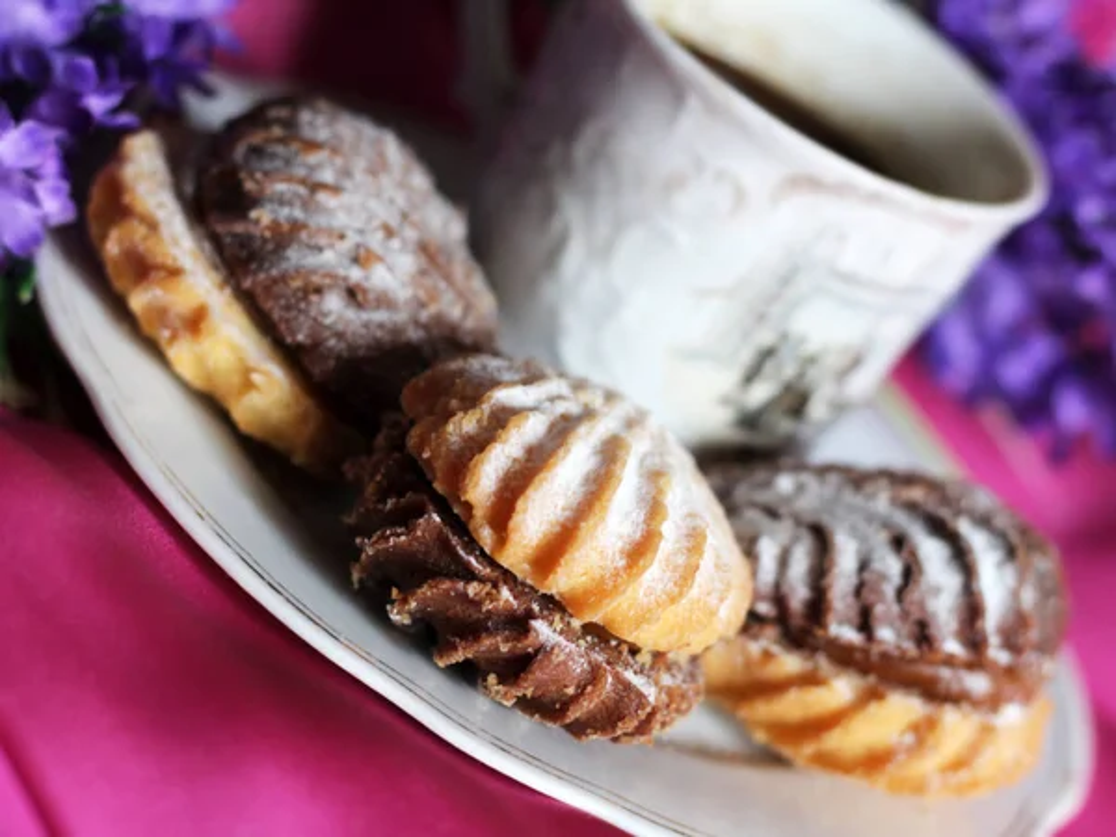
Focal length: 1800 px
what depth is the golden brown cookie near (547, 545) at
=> From the look of it, the golden brown cookie near (547, 545) is 214 mm from the camera.
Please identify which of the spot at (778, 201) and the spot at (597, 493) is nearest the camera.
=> Depth-wise, of the spot at (778, 201) and the spot at (597, 493), the nearer is the spot at (597, 493).
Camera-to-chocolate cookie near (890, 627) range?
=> In camera coordinates, the chocolate cookie near (890, 627) has a depth of 249 mm.
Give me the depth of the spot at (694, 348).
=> Along the camera's viewing axis, the spot at (694, 348) is 274 mm out.
